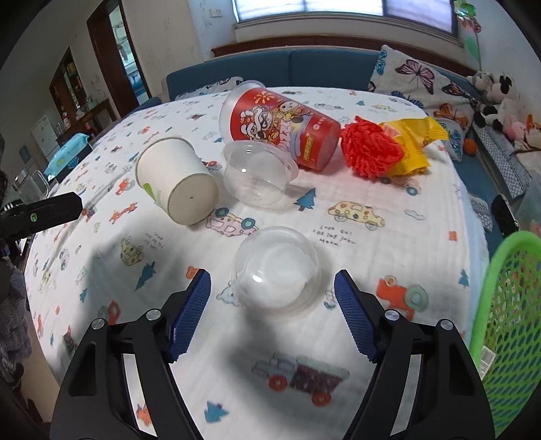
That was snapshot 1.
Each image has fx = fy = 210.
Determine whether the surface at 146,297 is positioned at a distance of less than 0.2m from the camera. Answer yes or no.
Yes.

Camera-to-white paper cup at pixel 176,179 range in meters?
0.154m.

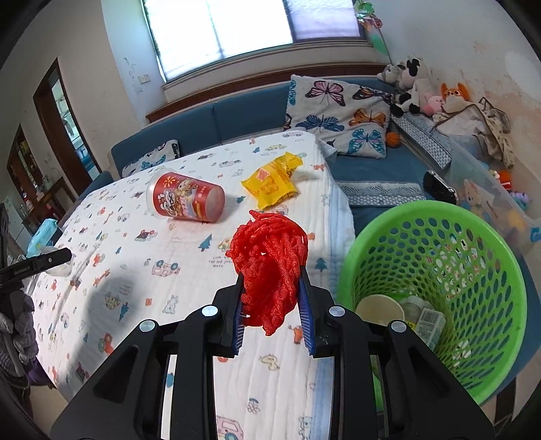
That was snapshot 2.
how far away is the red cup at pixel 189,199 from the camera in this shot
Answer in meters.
0.284m.

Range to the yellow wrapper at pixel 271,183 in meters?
0.322m.

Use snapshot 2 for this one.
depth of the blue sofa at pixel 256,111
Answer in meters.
1.131m.

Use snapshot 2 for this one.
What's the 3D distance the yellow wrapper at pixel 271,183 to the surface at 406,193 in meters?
0.617m.

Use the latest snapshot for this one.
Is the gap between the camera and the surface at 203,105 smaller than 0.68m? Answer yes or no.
No.

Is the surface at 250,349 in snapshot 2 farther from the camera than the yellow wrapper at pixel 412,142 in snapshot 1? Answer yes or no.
No.

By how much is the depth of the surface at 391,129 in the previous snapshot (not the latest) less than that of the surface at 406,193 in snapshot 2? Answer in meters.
0.462m.

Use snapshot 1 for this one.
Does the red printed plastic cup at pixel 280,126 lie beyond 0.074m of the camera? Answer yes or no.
Yes.

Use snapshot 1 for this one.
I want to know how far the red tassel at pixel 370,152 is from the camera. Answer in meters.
0.164m.

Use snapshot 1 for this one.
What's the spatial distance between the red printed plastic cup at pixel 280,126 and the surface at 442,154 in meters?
0.231m.

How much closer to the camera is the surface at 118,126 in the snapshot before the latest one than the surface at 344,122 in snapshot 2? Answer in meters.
0.381m.

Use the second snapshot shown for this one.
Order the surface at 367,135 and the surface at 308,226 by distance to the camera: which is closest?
The surface at 308,226.

